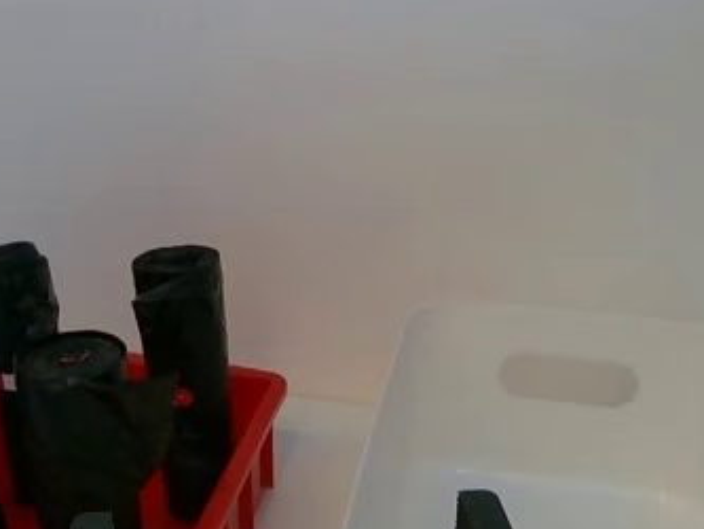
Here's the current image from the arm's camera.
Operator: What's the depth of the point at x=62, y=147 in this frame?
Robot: It's about 0.585 m away.
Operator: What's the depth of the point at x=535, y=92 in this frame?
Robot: It's about 0.511 m away.
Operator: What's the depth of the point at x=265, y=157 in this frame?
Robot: It's about 0.561 m away.
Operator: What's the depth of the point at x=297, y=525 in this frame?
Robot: It's about 0.492 m away.
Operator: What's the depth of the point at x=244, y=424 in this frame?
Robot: It's about 0.498 m away.
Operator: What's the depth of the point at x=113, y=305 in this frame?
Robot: It's about 0.634 m away.
